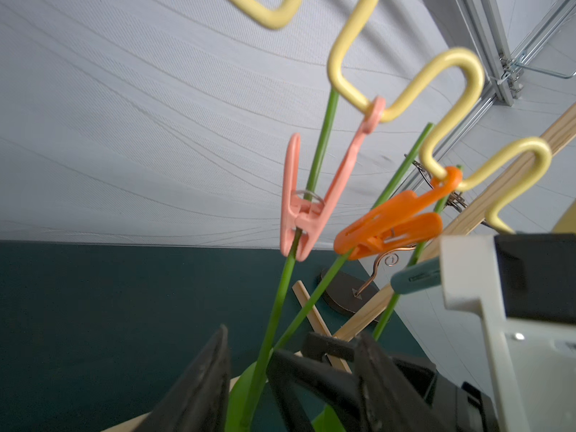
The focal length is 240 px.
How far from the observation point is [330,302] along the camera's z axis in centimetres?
55.2

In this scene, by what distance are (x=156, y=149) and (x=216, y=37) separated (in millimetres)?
162

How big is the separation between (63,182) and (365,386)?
40.7cm

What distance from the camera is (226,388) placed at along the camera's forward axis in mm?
93

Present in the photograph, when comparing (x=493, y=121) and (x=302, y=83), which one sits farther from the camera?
(x=493, y=121)

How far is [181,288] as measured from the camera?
401 millimetres

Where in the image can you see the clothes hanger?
(475,84)

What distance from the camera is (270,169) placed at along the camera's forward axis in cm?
46.4

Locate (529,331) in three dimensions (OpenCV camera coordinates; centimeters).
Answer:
(8.8, 3.9, 8.7)

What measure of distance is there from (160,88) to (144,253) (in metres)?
0.247

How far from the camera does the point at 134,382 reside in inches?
11.43

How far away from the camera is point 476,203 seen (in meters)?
0.297

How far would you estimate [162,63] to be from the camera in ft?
0.936

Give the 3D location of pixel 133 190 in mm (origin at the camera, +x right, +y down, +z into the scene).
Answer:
(-232, -37, 368)

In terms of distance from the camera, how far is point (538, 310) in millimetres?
87

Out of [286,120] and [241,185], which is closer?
[286,120]

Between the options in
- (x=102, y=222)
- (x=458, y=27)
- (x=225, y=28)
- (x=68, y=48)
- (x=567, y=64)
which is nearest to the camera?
(x=68, y=48)

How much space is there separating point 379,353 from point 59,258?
1.411 ft
